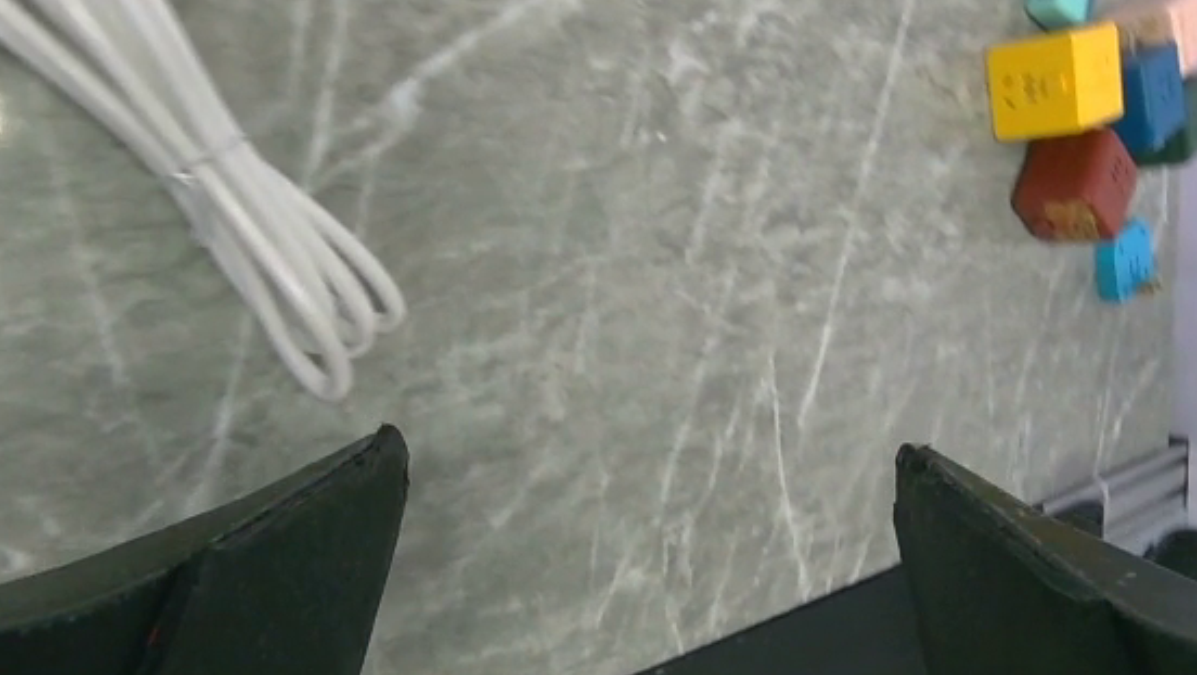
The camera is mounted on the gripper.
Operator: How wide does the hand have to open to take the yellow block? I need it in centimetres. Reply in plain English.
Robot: Close to 7.8 cm.
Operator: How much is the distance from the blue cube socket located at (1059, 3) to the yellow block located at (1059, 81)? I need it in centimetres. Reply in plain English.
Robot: Looks like 7.9 cm.
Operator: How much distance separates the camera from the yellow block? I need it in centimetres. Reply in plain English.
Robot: The depth is 51.7 cm.
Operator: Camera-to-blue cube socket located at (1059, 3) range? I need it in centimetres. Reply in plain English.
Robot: Roughly 55.7 cm from the viewpoint.
